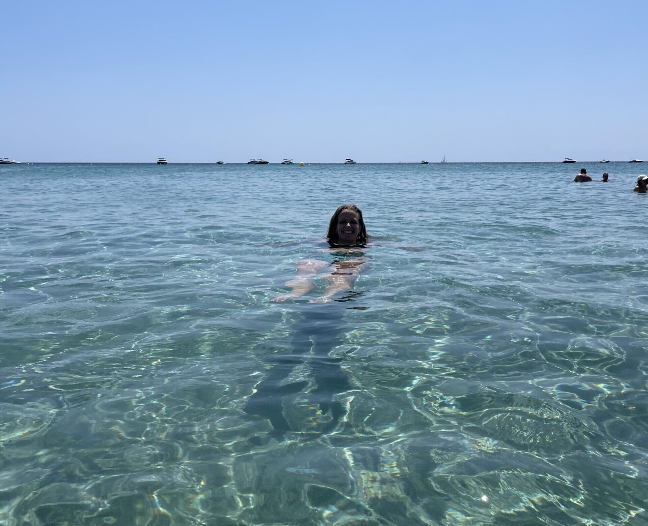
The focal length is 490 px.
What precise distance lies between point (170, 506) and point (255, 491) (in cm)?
41

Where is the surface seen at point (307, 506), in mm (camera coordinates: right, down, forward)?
(-80, 1169, 2326)

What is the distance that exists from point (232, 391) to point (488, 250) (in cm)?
642

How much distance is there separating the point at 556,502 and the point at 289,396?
168 cm

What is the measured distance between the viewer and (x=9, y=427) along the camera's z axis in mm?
2916

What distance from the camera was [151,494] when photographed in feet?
7.84

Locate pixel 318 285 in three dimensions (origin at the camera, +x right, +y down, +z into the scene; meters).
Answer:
(-0.07, 0.28, 6.14)

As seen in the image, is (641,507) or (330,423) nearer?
(641,507)

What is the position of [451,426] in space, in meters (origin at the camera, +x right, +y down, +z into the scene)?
(0.77, 1.00, 2.96)

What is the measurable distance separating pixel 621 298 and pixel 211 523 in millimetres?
5149

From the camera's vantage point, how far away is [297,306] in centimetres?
534

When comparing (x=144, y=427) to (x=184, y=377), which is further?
(x=184, y=377)

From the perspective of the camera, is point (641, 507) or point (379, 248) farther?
point (379, 248)

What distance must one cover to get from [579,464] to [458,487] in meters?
0.71

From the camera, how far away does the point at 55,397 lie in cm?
329

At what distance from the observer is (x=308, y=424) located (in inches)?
117

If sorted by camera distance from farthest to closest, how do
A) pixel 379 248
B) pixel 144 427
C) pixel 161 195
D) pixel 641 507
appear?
pixel 161 195 > pixel 379 248 > pixel 144 427 > pixel 641 507

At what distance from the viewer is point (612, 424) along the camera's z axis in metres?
2.98

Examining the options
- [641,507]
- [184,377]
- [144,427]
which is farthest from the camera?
[184,377]

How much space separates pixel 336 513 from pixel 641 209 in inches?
652

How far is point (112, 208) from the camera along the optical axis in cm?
1628

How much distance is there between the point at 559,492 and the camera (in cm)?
240

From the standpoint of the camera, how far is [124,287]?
6070 millimetres
